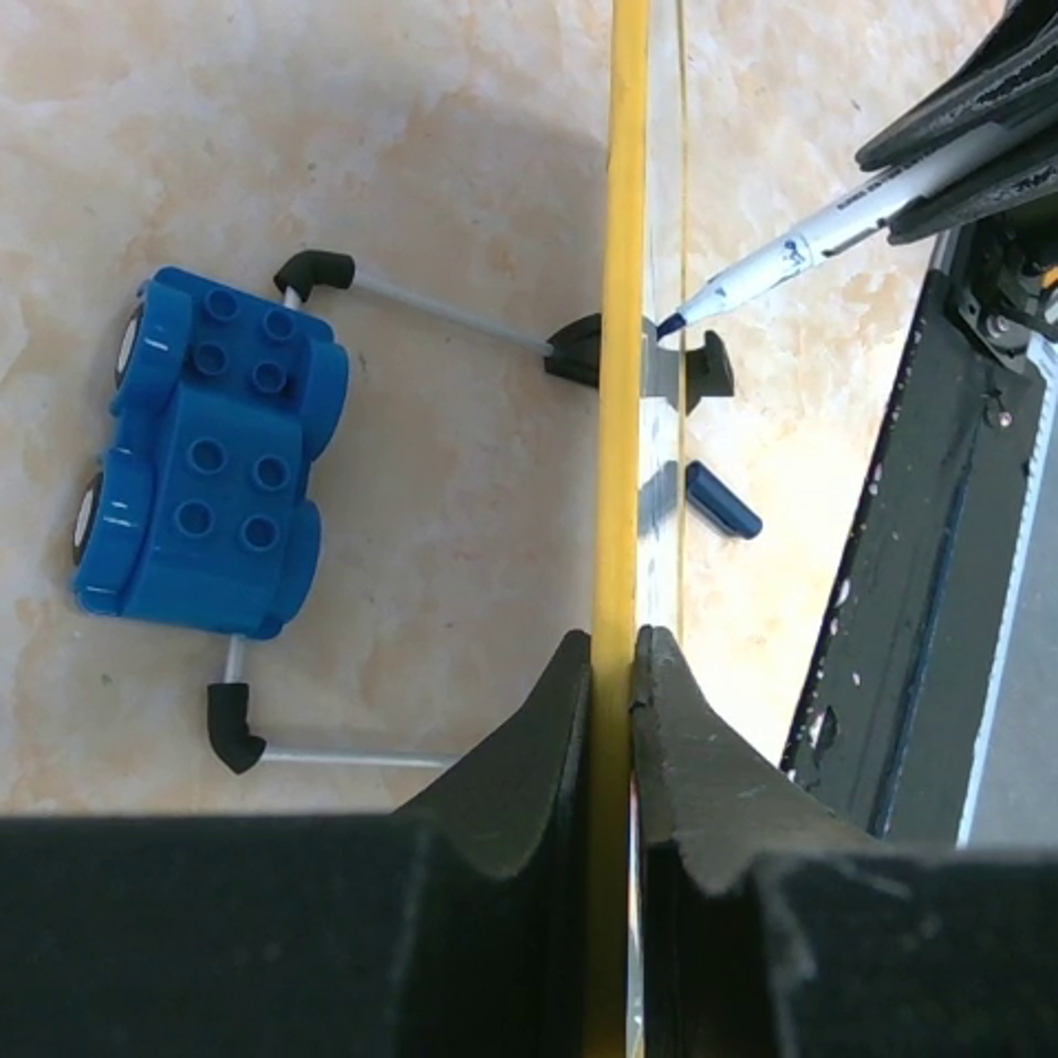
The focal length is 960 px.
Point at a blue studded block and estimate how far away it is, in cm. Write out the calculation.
Location: (199, 552)
Endpoints: (114, 436), (308, 480)
Span in pixels = √((308 − 114)² + (480 − 436)²) = 199 px
Actual span ≈ 5.2 cm
Distance from the camera = focal length × actual span / span in pixels = 960 × 5.2 / 199 = 25.1 cm
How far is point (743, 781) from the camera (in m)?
0.091
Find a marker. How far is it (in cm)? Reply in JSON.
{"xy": [849, 221], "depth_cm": 19.5}
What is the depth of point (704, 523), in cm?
39.1
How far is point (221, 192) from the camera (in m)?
0.286
